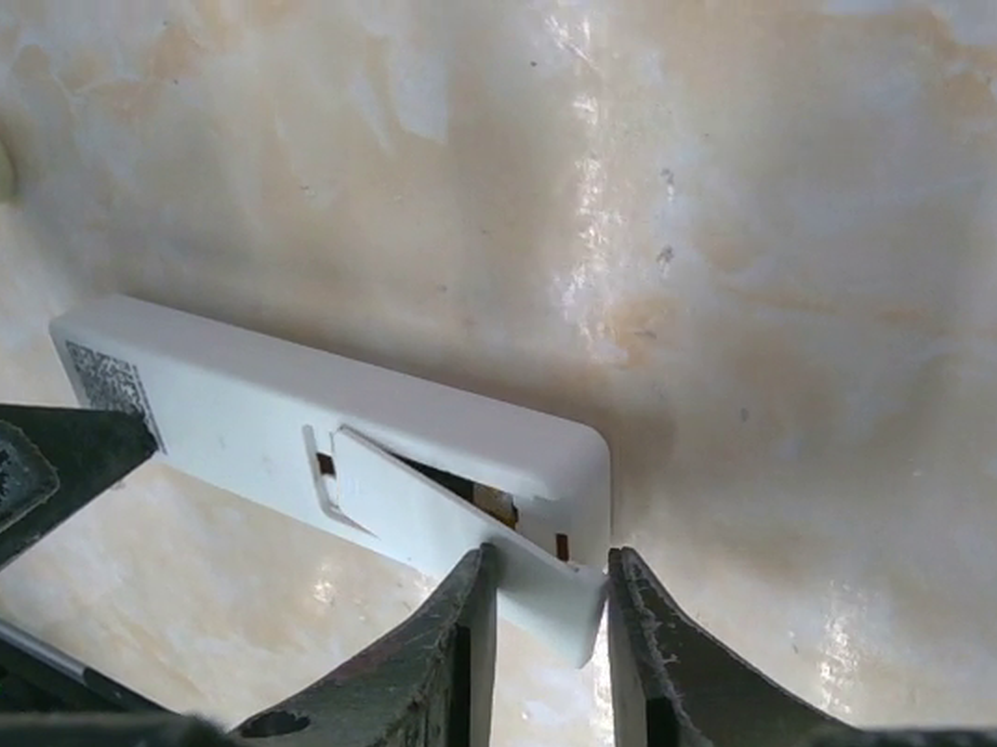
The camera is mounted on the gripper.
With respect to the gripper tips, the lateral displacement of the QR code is 4 in to the left.
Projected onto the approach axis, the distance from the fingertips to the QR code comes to 2 in.
